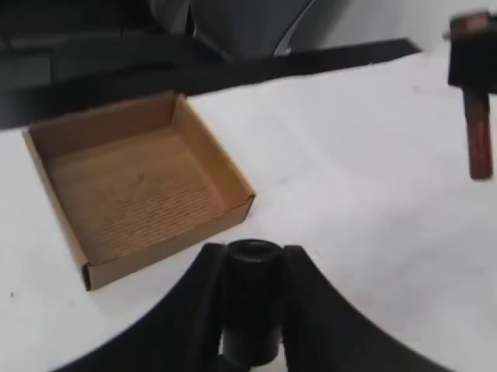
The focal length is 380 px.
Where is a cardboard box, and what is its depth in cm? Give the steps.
Position in the image: (167, 248)
Opposite edges: (55, 211), (218, 143)
Size in pixels = sqrt((218 - 55)**2 + (211 - 143)**2) = 177 px
Actual size ~ 16.2 cm
Distance = focal length * actual size / size in pixels = 380 * 16.2 / 177 = 34.8 cm
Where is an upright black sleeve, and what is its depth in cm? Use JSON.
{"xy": [250, 306], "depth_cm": 10.7}
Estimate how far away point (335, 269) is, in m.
0.36
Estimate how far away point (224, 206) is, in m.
0.39
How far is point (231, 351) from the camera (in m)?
0.11
